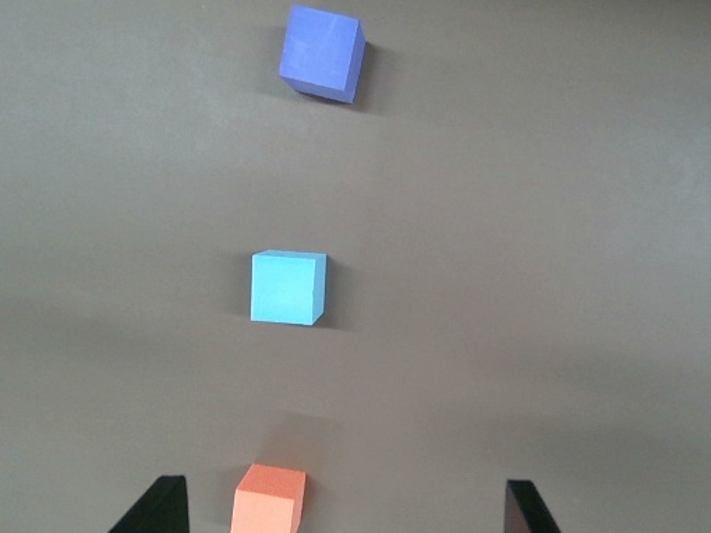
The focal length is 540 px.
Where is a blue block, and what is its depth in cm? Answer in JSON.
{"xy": [322, 52], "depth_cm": 45.8}
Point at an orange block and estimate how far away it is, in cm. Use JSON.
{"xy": [266, 512], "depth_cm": 53.6}
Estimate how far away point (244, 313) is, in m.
0.56
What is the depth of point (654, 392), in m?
0.55
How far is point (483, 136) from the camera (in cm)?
51.8
